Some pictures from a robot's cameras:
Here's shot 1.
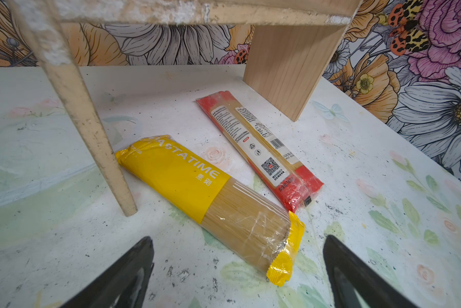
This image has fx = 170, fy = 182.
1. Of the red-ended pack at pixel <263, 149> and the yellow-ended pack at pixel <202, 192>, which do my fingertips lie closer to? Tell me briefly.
The yellow-ended pack is closer.
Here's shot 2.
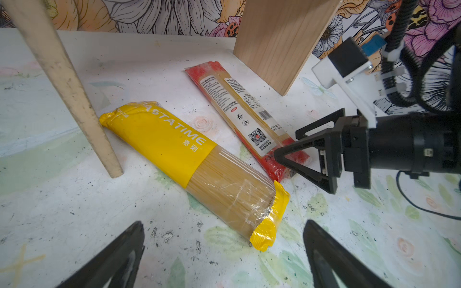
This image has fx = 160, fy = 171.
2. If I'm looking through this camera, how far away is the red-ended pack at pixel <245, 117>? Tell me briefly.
I'd say 11.4 inches.
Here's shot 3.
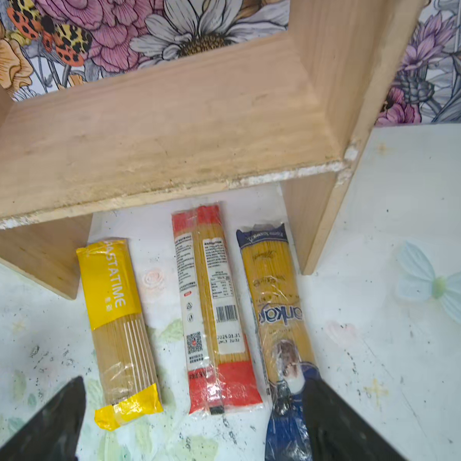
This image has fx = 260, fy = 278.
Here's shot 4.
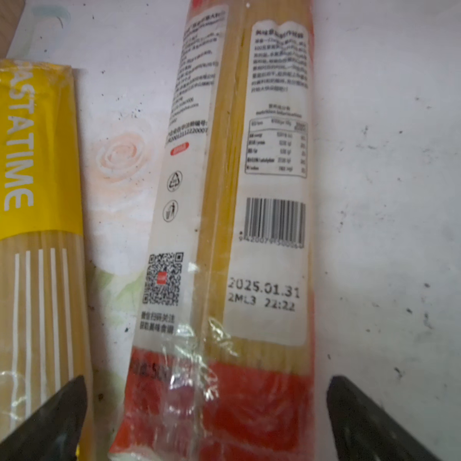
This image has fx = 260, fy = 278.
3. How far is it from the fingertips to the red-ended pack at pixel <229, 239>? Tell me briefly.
Something like 2.2 inches.
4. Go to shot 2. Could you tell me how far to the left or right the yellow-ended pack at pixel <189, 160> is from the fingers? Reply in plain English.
1.7 inches left to line up with the yellow-ended pack at pixel <189, 160>.
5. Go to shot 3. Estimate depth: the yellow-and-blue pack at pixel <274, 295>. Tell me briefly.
It's roughly 13.6 inches from the lens.
